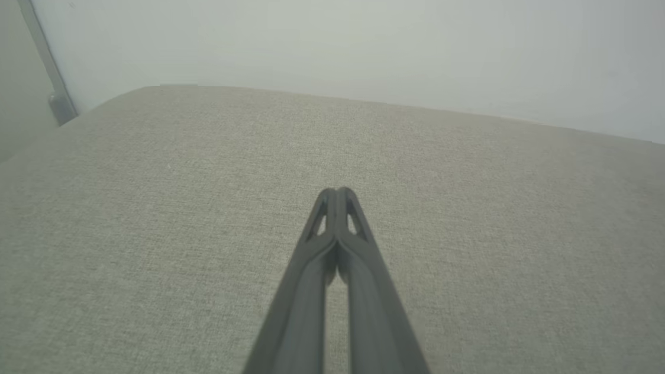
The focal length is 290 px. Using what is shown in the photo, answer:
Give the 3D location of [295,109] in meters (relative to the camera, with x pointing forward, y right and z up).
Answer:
(0.413, -0.052, 0.111)

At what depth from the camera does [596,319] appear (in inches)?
7.52

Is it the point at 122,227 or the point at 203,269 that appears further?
the point at 122,227

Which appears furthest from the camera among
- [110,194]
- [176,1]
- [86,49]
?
[86,49]

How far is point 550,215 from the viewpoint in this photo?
261 mm

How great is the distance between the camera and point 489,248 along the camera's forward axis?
230mm

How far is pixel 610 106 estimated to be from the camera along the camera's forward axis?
582 millimetres

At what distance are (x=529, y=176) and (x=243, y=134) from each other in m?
0.327

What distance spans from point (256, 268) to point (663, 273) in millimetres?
336

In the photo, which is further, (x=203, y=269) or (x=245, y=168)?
(x=245, y=168)

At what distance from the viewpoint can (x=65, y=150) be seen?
0.314 metres

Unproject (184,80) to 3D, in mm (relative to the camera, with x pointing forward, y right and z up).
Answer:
(672, -342, 246)

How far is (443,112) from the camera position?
449 millimetres

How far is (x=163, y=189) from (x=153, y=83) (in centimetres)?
56.3

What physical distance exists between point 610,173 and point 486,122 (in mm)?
168

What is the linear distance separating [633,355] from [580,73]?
603 millimetres

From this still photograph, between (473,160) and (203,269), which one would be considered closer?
(203,269)

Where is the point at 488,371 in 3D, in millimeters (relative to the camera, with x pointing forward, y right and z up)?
(169, 93, -111)

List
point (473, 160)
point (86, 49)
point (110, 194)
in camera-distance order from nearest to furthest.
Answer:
point (110, 194) → point (473, 160) → point (86, 49)

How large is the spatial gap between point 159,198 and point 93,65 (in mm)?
662

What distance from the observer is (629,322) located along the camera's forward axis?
0.191 meters

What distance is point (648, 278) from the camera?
8.48 inches

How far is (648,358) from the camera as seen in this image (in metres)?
0.174
